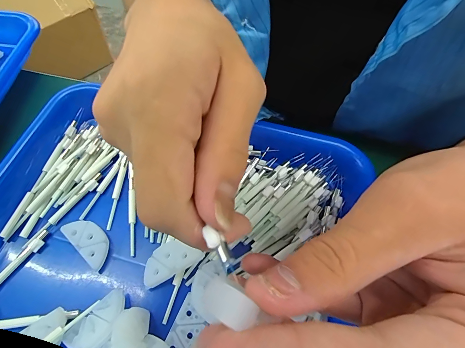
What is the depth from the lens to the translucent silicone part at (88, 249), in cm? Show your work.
Edge pixels: (63, 225), (100, 269)
Real size across the view: about 3.9 cm
Size in pixels = sqrt((100 - 63)^2 + (269 - 225)^2) = 57 px
Focal length: about 280 px
Depth = focal length * real size / size in pixels = 280 * 3.9 / 57 = 19.2 cm
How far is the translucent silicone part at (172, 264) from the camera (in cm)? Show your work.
Edge pixels: (144, 284), (201, 250)
Real size across the view: about 4.1 cm
Size in pixels = sqrt((201 - 144)^2 + (284 - 250)^2) = 66 px
Depth = focal length * real size / size in pixels = 280 * 4.1 / 66 = 17.4 cm
